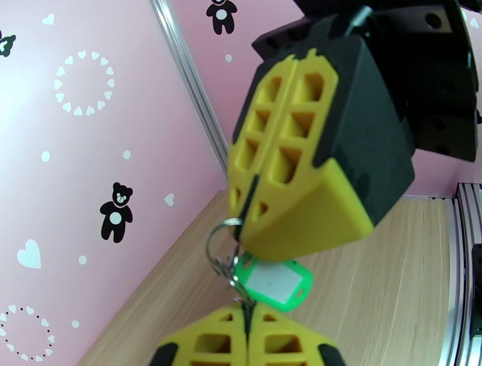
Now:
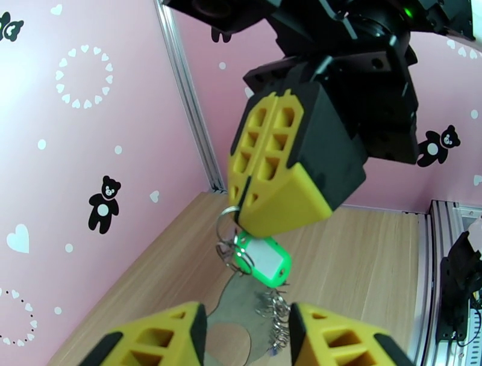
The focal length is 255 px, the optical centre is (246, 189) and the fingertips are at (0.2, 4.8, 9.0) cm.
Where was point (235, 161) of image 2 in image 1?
[238, 151]
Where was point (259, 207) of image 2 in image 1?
[270, 224]
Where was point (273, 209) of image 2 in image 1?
[291, 226]
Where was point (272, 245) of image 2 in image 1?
[288, 265]
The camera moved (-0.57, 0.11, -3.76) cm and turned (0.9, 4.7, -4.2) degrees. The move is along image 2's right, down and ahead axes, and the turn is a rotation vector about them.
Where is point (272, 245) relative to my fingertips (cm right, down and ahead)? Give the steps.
Same point in image 1: (288, 265)
Lens distortion: small
With the camera's turn undone = (288, 265) rotated by (-0.9, -4.7, 4.2) degrees = (261, 271)
Disparity in y = 271 - 245 = 26 px
Pixels from centre = 271 - 189 = 82 px
Depth = (focal length * move down - pixels from centre * move ahead) / disparity = (255 * 0.11 - 82 * (-3.76)) / 26 = (28.05 - (-308.32)) / 26 = 336.37 / 26 = 12.9 cm
Right of the camera = (x - centre x) * depth / focal length = (272 - 246) * 12.9 / 255 = 1.3 cm
Down from the camera = (y - centre y) * depth / focal length = (245 - 189) * 12.9 / 255 = 2.8 cm
Offset = (right, down, depth) - fingertips = (1.3, 2.8, 12.9) - (0.2, 4.8, 9.0) = (1.1, -2.0, 3.9) cm
Between the fingers? no
